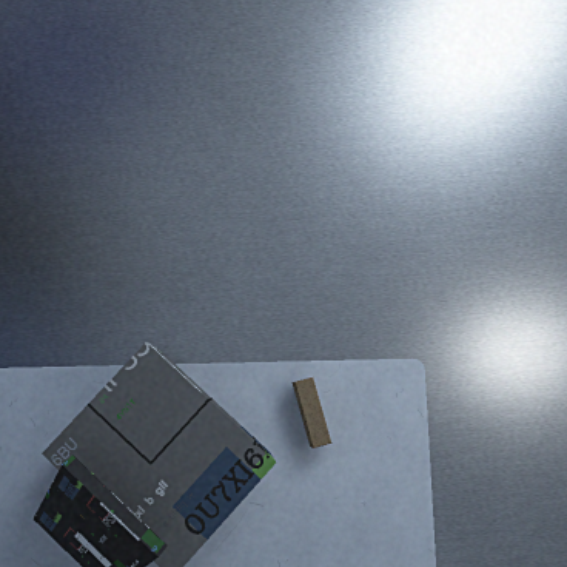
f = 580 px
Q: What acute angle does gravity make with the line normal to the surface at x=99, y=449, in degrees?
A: 0°.
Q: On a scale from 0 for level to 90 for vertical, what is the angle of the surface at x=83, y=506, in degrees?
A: 53°.
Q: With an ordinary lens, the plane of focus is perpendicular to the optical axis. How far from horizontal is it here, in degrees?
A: 12°.
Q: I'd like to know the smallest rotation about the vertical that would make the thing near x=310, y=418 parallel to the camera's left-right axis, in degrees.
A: 74°.
